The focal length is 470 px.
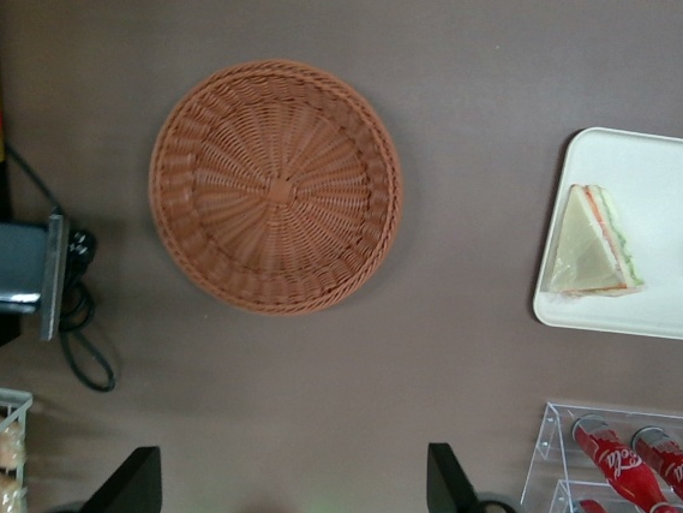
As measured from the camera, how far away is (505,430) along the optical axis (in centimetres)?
67.7

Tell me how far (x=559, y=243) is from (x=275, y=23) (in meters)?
0.450

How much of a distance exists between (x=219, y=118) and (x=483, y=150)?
0.325m

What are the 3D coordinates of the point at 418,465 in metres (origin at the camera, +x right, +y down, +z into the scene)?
(0.117, 0.317, 0.693)

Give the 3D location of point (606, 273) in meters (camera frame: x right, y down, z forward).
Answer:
(0.308, 0.019, 0.525)

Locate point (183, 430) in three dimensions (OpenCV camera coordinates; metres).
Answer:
(-0.231, 0.254, 0.683)

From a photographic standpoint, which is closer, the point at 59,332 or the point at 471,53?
the point at 471,53

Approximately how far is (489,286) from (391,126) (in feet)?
0.817

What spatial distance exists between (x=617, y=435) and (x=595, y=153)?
0.424 m

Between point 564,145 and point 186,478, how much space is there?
712mm

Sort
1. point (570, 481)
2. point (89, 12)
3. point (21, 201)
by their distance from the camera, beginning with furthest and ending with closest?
1. point (570, 481)
2. point (21, 201)
3. point (89, 12)

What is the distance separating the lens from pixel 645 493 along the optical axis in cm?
54.3

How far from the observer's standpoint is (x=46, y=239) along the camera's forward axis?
1.830 feet

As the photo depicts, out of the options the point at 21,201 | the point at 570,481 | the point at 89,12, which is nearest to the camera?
the point at 89,12

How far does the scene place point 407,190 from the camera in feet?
1.954

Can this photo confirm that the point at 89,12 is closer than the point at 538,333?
Yes

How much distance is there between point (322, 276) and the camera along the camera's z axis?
59.1cm

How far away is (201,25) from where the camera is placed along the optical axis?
0.554 metres

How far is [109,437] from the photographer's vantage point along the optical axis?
687mm

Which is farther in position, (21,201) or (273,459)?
(273,459)

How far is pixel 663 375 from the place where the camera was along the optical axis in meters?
0.652

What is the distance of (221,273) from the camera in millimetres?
588

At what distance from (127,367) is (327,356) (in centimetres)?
28.0
